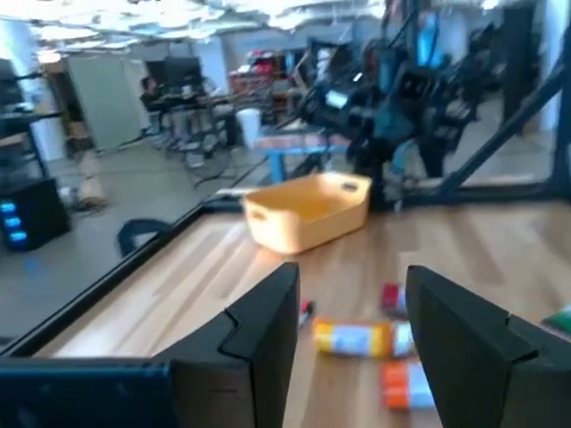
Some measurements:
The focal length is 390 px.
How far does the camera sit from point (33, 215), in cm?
320.9 centimeters
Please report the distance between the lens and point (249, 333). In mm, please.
66 millimeters
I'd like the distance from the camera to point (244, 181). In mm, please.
4113 millimeters
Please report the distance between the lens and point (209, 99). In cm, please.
499.6 centimeters
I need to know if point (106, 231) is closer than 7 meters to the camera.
yes
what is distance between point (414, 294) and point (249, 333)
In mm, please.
50 millimeters
